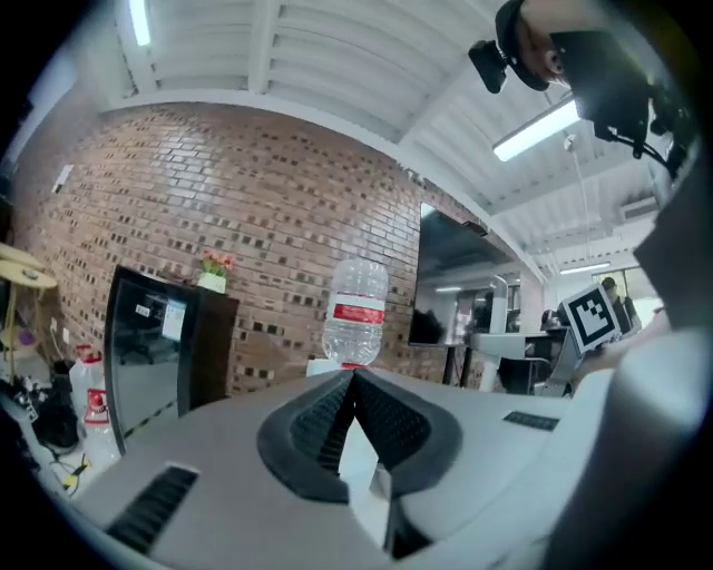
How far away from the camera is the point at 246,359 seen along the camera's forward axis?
0.769 metres

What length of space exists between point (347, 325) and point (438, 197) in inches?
65.86

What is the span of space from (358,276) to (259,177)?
946 millimetres

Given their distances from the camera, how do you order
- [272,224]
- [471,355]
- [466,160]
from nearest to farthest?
[272,224] → [471,355] → [466,160]

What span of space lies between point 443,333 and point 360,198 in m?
1.057

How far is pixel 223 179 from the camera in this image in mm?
796

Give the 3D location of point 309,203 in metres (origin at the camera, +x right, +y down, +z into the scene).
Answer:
(-0.324, -0.525, 1.011)

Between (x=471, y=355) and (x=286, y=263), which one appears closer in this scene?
(x=286, y=263)

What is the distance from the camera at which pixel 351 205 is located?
3.719 ft

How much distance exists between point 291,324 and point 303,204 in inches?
29.57

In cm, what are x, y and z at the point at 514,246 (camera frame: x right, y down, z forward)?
(291.9, -69.3, 245.5)

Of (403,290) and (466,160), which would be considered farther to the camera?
(466,160)

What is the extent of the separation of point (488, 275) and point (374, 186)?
3.595 ft

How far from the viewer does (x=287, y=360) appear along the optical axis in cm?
85.7

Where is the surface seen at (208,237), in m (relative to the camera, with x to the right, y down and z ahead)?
(-0.854, -0.261, 0.751)

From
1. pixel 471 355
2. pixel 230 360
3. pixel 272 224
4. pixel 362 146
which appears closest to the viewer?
pixel 230 360

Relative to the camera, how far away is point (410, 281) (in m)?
1.263

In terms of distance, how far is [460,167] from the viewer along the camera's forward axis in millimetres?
1704

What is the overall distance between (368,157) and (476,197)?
1934 mm

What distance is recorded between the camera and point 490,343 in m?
0.180

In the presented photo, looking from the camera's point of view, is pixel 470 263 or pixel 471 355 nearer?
pixel 470 263

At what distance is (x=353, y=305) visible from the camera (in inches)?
25.86

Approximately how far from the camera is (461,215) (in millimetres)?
1716
